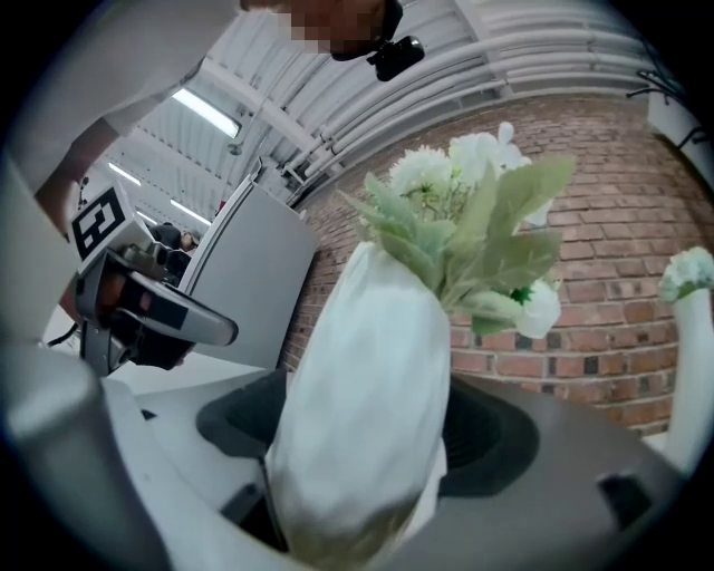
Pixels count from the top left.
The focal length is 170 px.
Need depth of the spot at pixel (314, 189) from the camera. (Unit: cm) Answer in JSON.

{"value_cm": 208.0}

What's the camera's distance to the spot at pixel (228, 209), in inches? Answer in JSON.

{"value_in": 23.9}

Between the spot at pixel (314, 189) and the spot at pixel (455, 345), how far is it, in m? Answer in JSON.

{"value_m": 2.397}

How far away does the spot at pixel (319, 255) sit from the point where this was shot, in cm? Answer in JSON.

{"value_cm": 107.1}

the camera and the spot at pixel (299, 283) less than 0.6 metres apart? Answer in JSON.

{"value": false}

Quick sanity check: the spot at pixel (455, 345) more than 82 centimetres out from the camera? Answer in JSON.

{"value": false}

